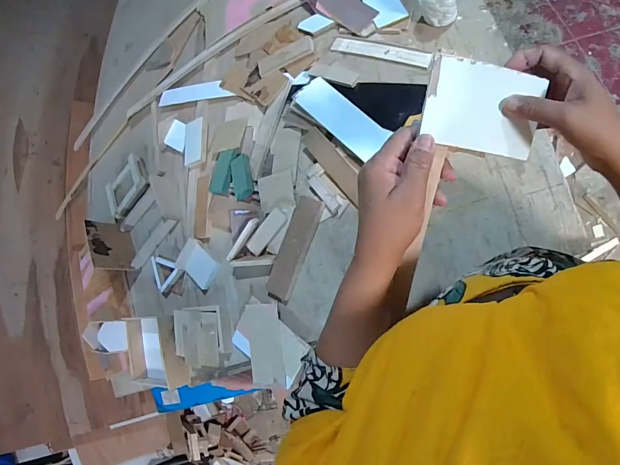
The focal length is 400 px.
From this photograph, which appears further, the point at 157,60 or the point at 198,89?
the point at 157,60

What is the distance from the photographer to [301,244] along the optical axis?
0.684m

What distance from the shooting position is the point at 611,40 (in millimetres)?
965

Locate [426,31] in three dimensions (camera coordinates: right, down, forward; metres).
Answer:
(0.190, -0.385, 0.659)

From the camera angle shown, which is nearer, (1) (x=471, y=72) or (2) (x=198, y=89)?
(1) (x=471, y=72)

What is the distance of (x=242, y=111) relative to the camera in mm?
811

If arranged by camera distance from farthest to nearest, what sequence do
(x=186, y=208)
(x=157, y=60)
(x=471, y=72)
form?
(x=157, y=60), (x=186, y=208), (x=471, y=72)

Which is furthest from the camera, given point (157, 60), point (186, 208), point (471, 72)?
point (157, 60)

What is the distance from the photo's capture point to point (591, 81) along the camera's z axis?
0.780 feet

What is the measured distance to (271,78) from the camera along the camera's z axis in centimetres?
76.3

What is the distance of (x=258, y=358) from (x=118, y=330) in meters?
0.372

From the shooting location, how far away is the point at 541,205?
1.717 feet

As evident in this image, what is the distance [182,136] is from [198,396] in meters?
0.955

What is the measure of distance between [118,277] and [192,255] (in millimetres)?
297

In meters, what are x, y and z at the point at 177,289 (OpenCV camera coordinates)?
(-0.295, 0.112, 0.821)

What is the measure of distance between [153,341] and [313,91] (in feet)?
2.126

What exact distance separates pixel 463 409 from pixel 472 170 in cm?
46.5

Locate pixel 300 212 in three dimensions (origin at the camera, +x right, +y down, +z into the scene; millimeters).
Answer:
(-17, -33, 687)

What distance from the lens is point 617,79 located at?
94.5 cm

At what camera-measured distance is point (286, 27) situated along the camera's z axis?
782 mm

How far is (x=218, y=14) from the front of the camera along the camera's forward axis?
0.908 metres

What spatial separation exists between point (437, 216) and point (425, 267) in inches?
3.42
